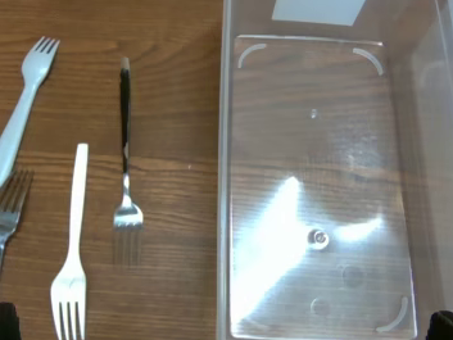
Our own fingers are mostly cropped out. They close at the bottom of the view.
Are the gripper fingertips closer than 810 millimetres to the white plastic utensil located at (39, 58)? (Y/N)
Y
